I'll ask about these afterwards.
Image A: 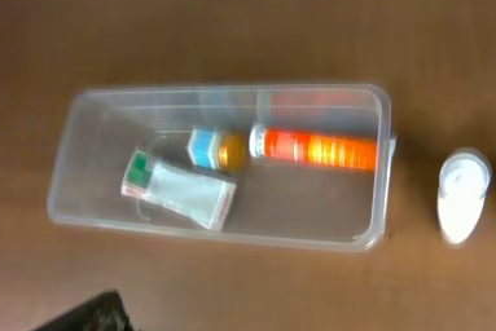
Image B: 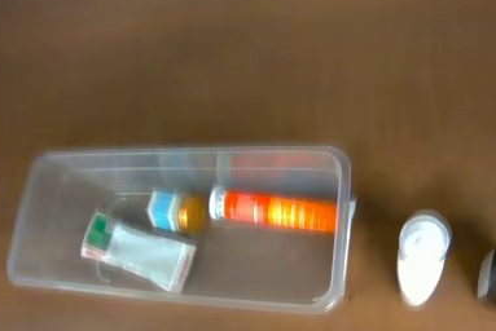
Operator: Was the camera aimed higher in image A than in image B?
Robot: No
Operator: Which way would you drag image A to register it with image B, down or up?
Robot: Down
